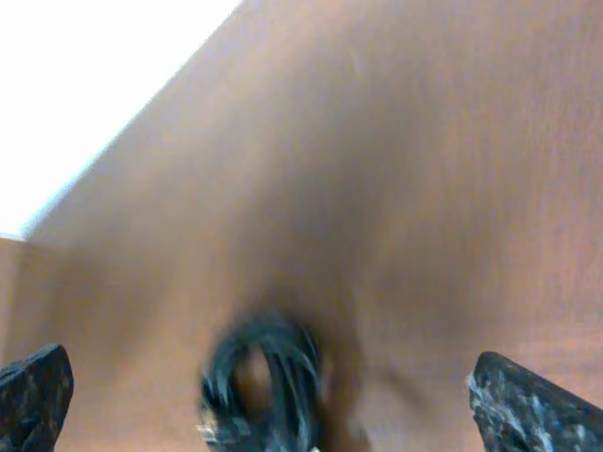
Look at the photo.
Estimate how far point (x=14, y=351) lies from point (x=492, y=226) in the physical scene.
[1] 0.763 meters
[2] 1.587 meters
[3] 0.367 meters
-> 1
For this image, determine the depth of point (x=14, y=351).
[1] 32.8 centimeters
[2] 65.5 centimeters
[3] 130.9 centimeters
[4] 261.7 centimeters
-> 2
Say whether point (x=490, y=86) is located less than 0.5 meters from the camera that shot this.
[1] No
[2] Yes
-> 2
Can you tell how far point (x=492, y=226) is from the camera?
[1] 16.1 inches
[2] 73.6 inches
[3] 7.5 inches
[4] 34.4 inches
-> 3
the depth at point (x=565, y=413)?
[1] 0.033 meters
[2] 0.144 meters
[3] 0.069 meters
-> 3
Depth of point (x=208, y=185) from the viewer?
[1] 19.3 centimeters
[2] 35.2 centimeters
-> 2
